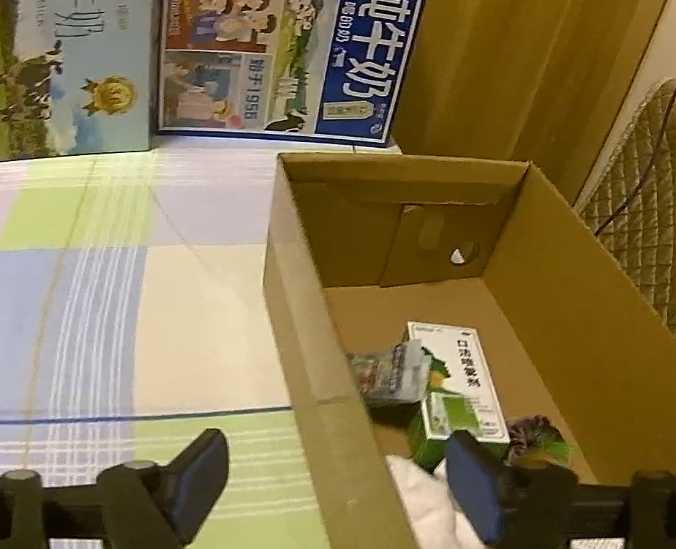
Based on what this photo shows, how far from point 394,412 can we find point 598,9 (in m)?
0.71

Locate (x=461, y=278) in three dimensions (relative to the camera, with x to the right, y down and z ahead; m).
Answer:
(0.115, 0.003, 0.504)

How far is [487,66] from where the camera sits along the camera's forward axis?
29.18 inches

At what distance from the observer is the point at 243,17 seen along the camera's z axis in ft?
1.73

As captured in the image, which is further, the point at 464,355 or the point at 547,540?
the point at 464,355

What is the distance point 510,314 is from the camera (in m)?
0.47

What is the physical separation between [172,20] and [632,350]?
523mm

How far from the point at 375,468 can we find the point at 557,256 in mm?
269

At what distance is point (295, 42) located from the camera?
0.56 m

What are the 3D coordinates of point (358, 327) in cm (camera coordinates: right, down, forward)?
(1.7, 4.2, 43.9)

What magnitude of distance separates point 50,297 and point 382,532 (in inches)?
13.01

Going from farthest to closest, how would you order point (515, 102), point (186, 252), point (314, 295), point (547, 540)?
point (515, 102) > point (186, 252) > point (314, 295) > point (547, 540)

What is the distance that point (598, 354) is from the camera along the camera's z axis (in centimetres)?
36.6

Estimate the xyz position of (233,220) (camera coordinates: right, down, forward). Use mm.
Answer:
(-100, -52, 512)

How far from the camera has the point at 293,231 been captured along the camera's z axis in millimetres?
325

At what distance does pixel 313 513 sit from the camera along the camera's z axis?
12.47 inches

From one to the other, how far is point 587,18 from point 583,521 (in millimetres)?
844

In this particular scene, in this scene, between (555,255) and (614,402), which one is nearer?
(614,402)

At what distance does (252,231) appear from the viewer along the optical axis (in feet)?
1.66

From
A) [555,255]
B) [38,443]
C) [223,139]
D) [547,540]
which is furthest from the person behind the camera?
[223,139]

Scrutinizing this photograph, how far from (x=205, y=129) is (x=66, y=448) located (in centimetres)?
41.0

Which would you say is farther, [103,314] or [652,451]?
[103,314]

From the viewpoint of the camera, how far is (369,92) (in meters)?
0.61
